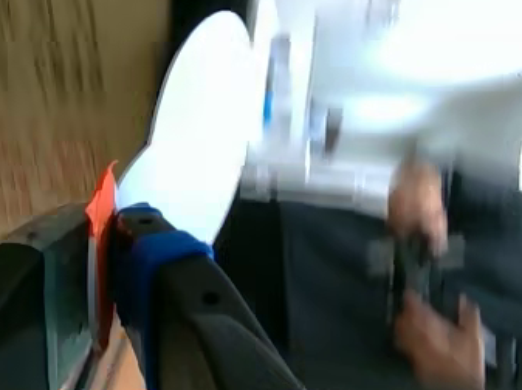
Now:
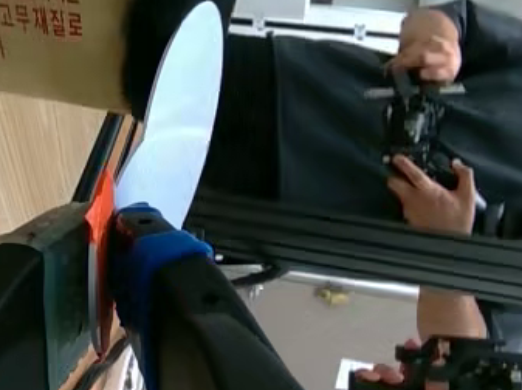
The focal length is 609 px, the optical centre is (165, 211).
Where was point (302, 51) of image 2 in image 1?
[306, 206]
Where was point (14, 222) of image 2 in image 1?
hidden
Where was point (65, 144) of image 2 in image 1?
hidden
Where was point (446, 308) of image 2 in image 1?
out of view
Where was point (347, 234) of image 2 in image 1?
[359, 381]
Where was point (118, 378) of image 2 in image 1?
out of view
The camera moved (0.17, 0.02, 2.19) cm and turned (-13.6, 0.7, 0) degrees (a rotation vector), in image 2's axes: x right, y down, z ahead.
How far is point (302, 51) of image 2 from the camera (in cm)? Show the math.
Match in image 1: (306, 206)
Lens distortion: small
Without the rotation = (306, 206) rotated by (13.6, -0.7, 0) degrees = (302, 59)
Parallax in y = 59 − 51 = 8 px, too small to triangulate
Depth by eye ≈ 103.9 cm
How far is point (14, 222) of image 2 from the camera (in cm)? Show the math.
Match in image 1: hidden, so can't triangulate
Depth by eye ≈ 34.5 cm
